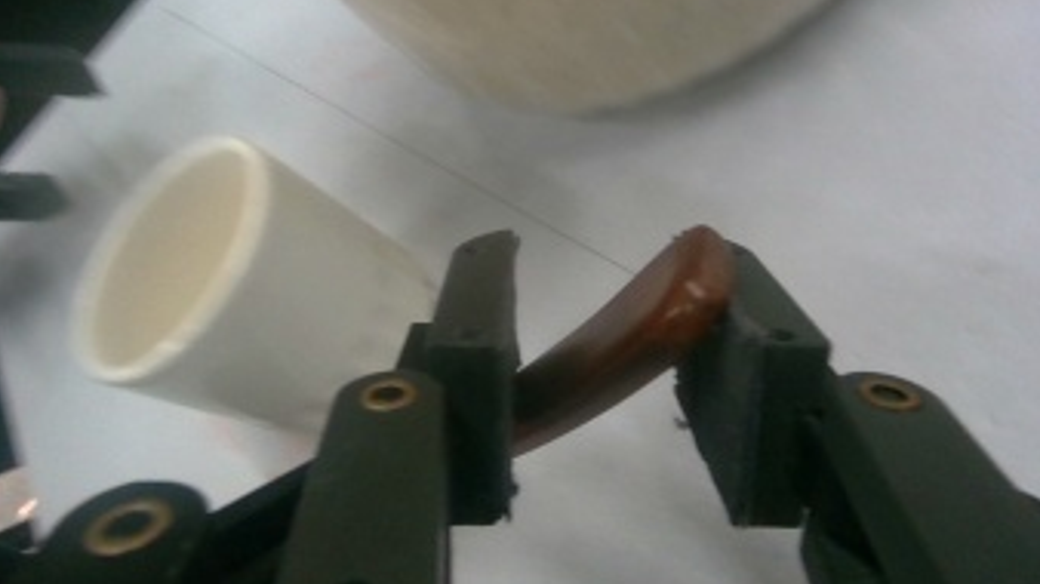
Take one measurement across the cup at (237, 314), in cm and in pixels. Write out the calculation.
True size ≈ 5.7 cm
Opposite edges: (180, 400), (320, 191)
Size in pixels = √((320 − 180)² + (400 − 191)²) = 252 px
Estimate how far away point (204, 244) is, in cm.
18.6
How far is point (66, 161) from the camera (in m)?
0.40
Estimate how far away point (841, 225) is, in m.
0.15
